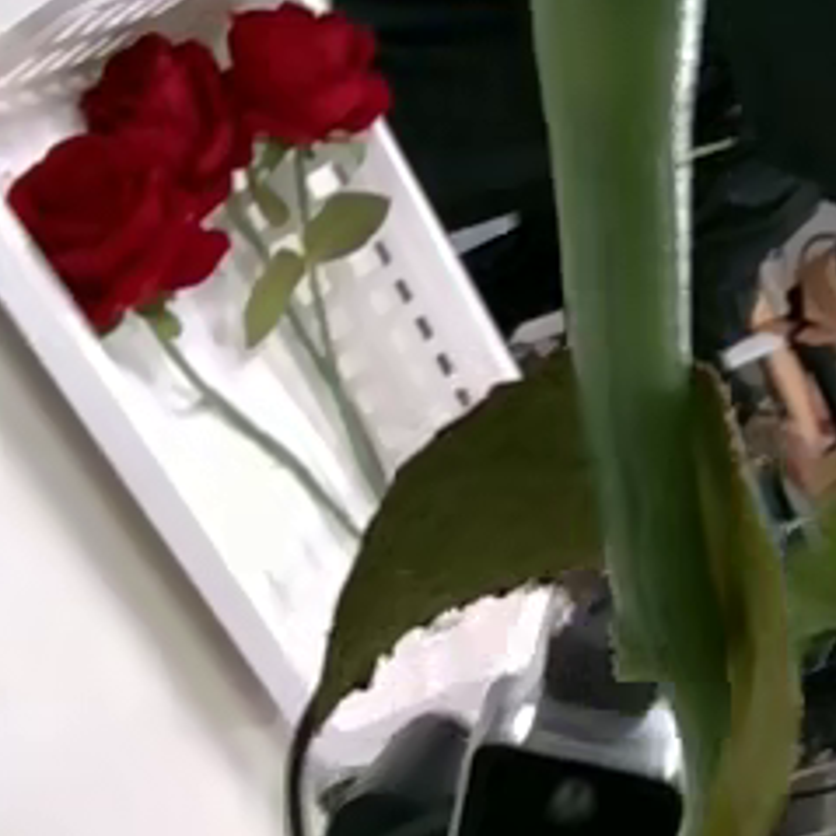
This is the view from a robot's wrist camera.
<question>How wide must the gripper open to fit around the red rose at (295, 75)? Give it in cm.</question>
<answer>about 7.9 cm</answer>
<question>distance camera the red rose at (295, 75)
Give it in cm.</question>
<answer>about 68.7 cm</answer>
